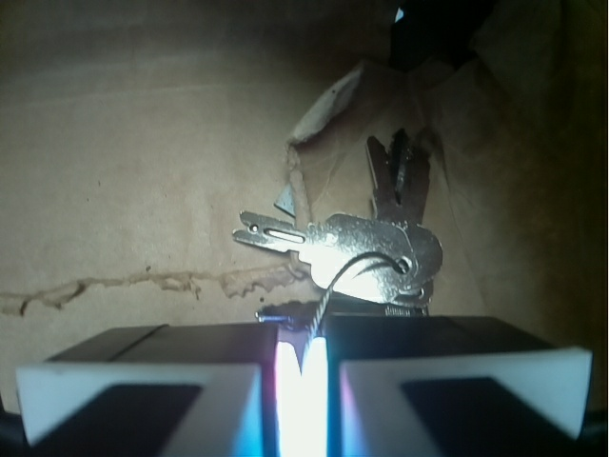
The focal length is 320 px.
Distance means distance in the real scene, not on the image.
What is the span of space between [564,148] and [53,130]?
5.73 inches

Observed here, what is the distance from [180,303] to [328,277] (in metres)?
0.04

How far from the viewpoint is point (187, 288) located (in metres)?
0.09

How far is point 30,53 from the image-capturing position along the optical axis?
92 mm

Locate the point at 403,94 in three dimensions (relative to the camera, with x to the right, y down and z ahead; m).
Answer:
(0.040, -0.048, 0.108)

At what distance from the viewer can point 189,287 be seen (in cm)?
8.7

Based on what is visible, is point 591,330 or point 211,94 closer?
point 591,330

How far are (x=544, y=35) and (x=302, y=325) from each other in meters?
0.09

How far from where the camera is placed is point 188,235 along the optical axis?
9.1cm

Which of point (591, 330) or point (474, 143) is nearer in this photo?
point (591, 330)

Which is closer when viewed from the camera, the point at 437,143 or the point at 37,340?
the point at 37,340

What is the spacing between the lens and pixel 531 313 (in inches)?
3.53

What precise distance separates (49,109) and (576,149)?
151mm

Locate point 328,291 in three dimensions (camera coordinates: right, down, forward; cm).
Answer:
(1.1, 1.7, 8.9)

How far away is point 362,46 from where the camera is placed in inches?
4.38

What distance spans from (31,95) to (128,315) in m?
0.08

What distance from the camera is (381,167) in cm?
10.1

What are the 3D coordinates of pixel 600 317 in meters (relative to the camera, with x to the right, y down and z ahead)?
(0.081, 0.022, 0.073)

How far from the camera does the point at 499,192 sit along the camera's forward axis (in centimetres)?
9.4

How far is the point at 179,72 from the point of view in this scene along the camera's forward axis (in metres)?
0.10

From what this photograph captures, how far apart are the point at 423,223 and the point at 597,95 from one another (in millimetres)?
55
